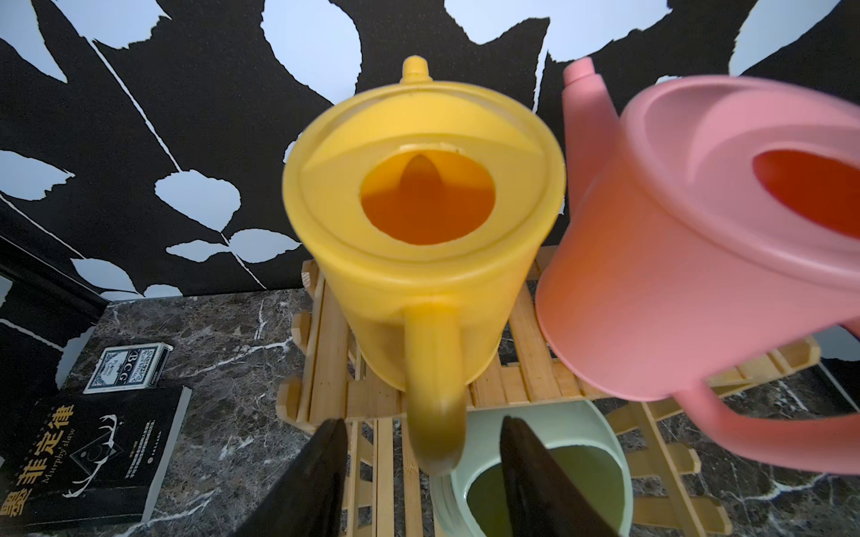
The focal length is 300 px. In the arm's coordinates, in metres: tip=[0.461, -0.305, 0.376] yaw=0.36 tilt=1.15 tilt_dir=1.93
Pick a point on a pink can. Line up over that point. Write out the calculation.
Pink can: pixel (651, 288)
Going straight down, the gripper lands at: (422, 430)
Error right in the picture ≈ 0.084 m
Error up in the picture ≈ 0.041 m
Picture right, in the arm's axes = (cos(yaw), sin(yaw)) = (cos(0.36), sin(0.36)) = (0.936, 0.352)
Picture up, in the arm's axes = (-sin(yaw), cos(yaw)) = (-0.352, 0.936)
Move = error right × picture right + error up × picture up = 0.084 × (0.936, 0.352) + 0.041 × (-0.352, 0.936) = (0.064, 0.068) m
Goal = tip + move = (0.461, -0.305) + (0.064, 0.068) = (0.525, -0.237) m
Distance to move = √(0.064² + 0.068²) = 0.093 m
Lined up to begin with (within 0.02 m)? 0.093 ≥ 0.02, so no
